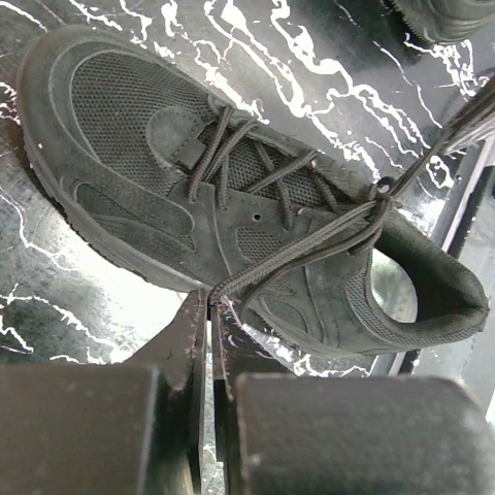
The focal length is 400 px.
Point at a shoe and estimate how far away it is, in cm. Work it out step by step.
Pixel: (185, 190)
Endpoints: (24, 132), (479, 282)
Size in pixels = sqrt((479 - 24)^2 + (282 - 132)^2) = 479 px
Physical size: about 24.4 cm
Distance = focal length * physical size / size in pixels = 400 * 24.4 / 479 = 20.4 cm
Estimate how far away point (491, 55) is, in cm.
41.3
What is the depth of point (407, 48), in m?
0.36
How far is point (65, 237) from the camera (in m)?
0.23
